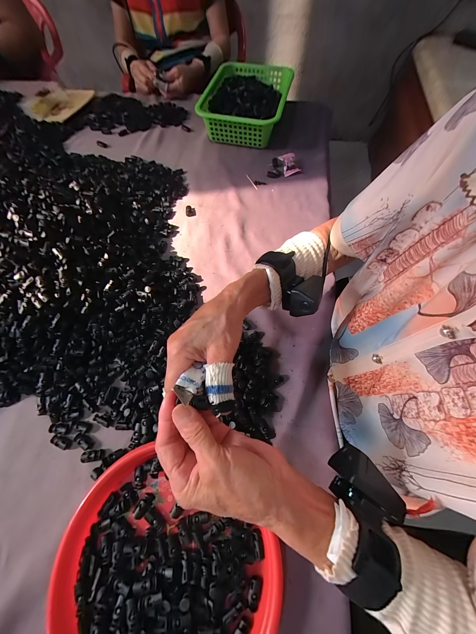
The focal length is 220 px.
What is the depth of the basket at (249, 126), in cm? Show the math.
Edge pixels: (195, 105), (284, 105)
Actual size ≈ 25.7 cm
Apparent size = 284 - 195 = 89 px
Depth = focal length × actual size / apparent size = 220 × 25.7 / 89 = 63.5 cm
